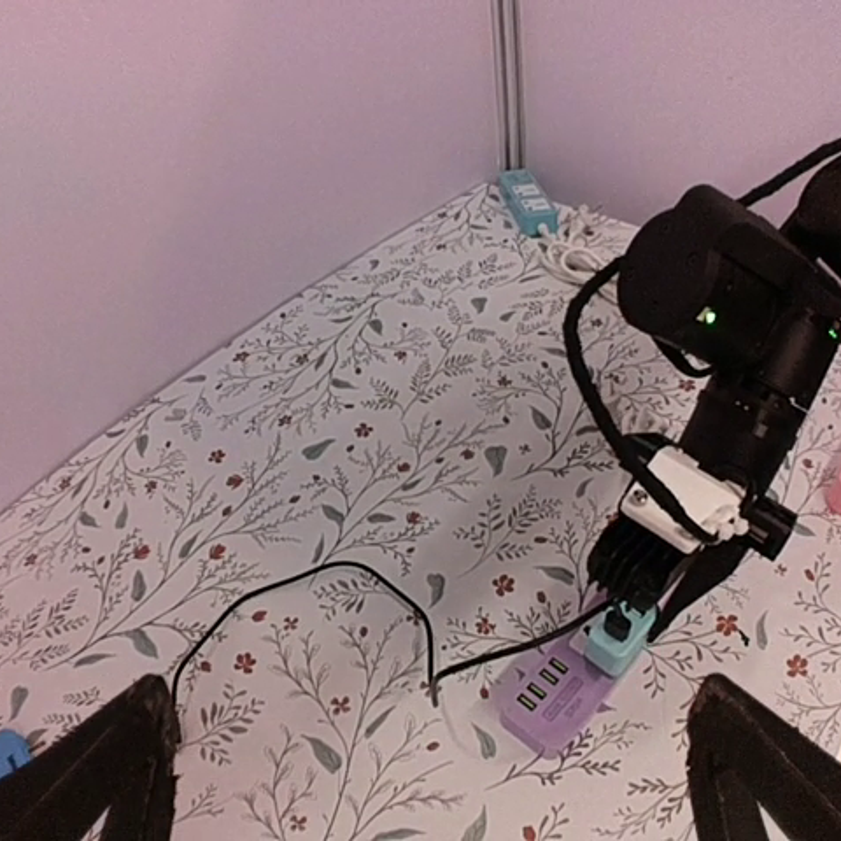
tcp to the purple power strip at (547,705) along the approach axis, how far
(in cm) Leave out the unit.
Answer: 16.1
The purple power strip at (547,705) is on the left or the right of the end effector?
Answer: right
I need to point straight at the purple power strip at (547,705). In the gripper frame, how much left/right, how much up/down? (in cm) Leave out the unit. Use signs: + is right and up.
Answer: [7.0, -21.1]
